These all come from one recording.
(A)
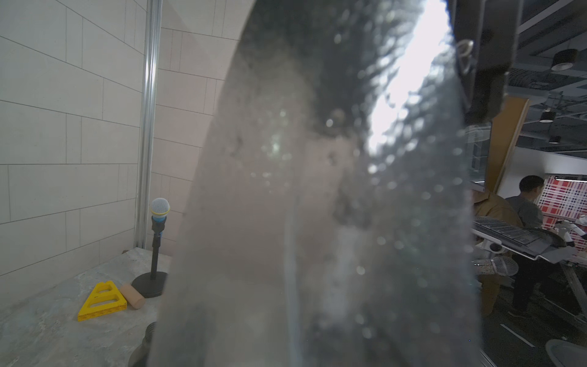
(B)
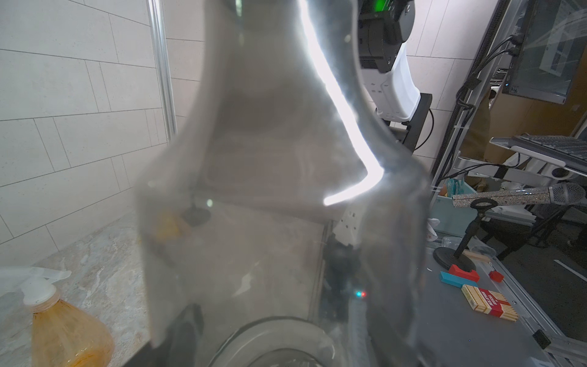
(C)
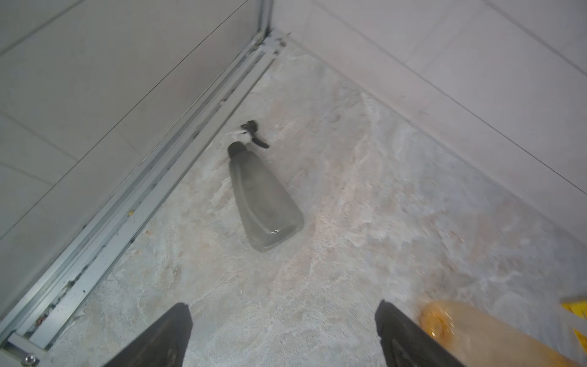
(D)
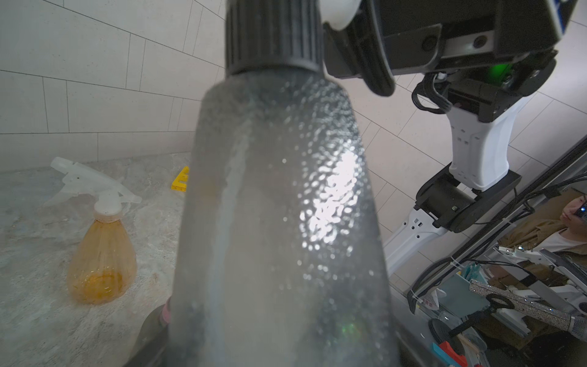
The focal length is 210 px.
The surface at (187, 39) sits 0.60 metres from the camera.
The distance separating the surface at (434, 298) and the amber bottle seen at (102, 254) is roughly 0.93 metres.
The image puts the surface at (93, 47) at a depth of 0.46 metres.
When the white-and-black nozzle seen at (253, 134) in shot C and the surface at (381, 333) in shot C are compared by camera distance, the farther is the white-and-black nozzle seen at (253, 134) in shot C.
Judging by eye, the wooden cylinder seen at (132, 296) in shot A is 0.57 metres from the camera.
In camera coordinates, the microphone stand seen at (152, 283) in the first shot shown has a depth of 0.65 metres.
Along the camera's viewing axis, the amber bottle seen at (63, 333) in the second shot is 0.30 metres out.
